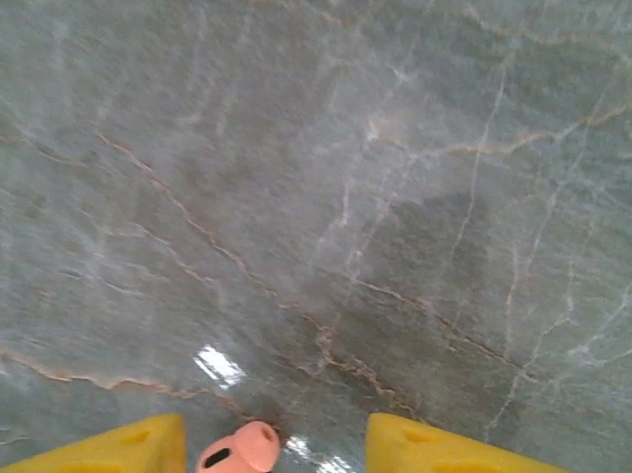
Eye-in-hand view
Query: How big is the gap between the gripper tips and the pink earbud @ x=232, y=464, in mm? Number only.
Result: 28
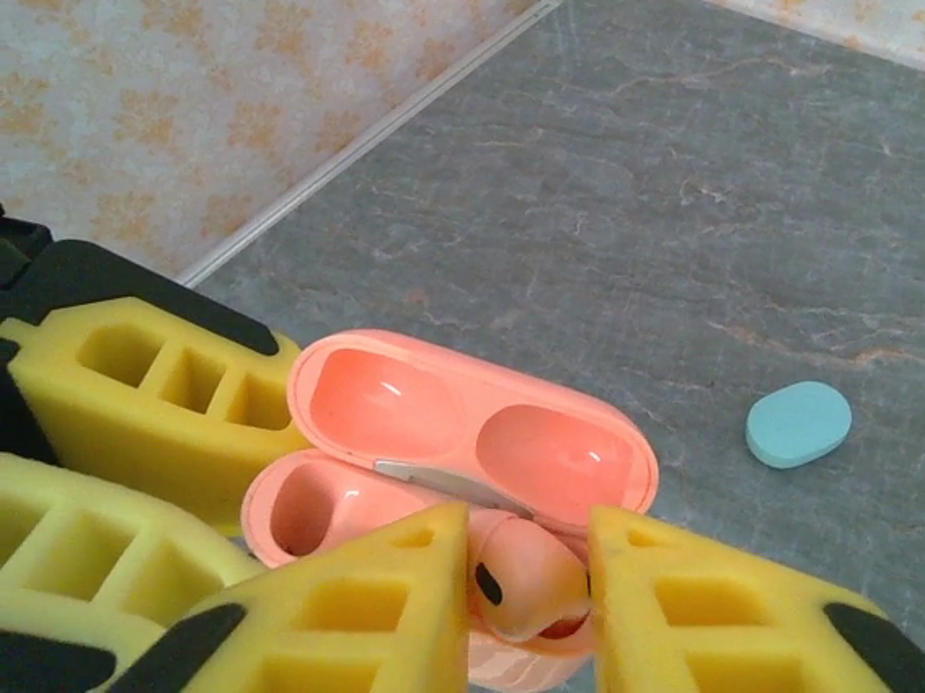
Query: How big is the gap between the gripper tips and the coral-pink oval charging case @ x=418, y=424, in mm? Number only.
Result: 25
